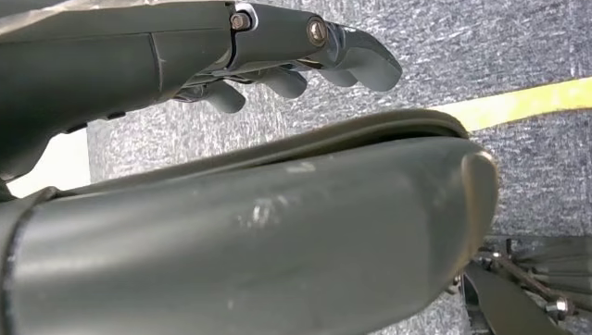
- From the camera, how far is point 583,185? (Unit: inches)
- 20.3 inches
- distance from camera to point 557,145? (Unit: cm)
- 53.2 centimeters
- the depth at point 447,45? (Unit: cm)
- 60.5 centimeters
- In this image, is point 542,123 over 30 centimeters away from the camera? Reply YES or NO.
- YES
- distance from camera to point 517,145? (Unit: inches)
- 22.1 inches
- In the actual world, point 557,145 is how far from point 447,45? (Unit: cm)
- 20.4 centimeters
